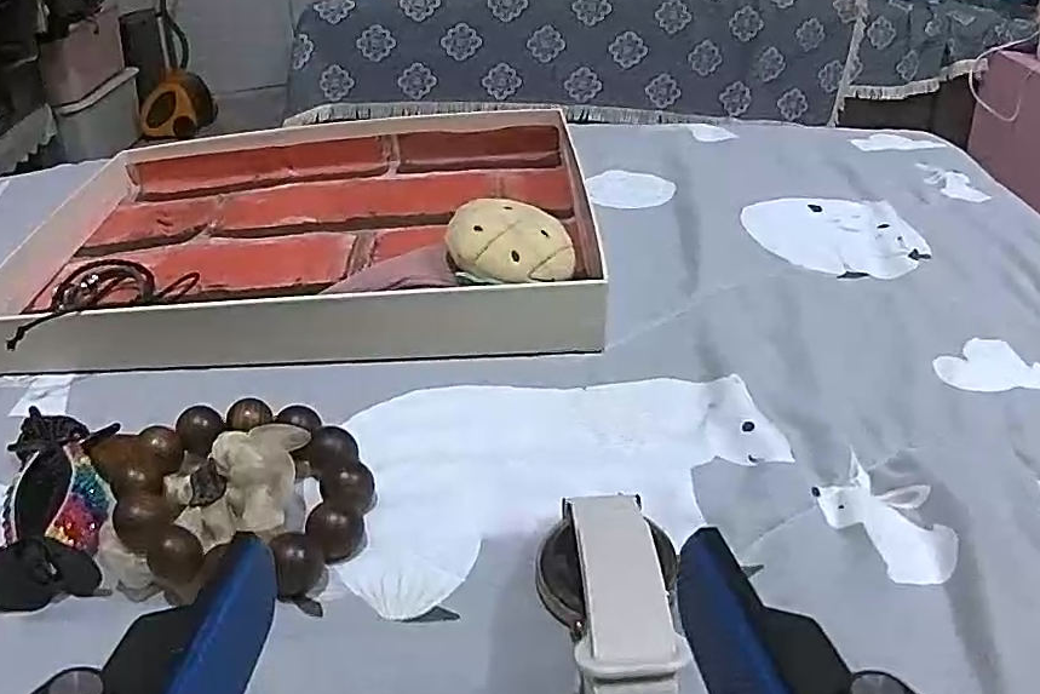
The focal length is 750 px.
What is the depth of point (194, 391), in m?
0.316
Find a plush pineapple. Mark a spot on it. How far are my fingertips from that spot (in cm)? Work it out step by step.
Where the fingertips would meet: at (473, 562), depth ≈ 12.9 cm
Plush pineapple: at (499, 239), depth ≈ 32.3 cm
Ahead = object depth - fingertip depth = 32.3 - 12.9 = 19.4 cm
Right of the fingertips ≈ 1.3 cm
Down from the fingertips ≈ -8.7 cm
Straight-line distance = sqrt(ahead^2 + right^2 + down^2) = sqrt(19.4^2 + 1.3^2 + (-8.7)^2) = 21.3 cm
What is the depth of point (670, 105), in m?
1.545
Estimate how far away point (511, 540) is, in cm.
23.6
